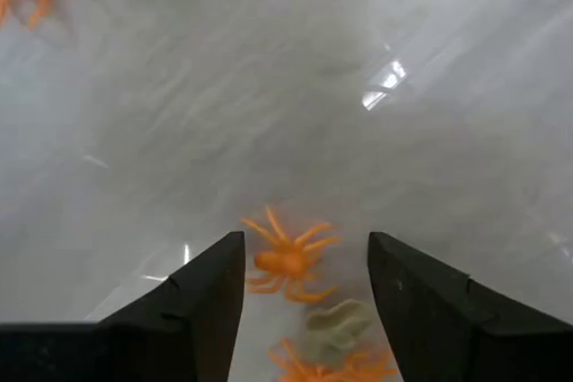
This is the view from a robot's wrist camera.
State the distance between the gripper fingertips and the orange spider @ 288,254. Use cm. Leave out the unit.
0.8
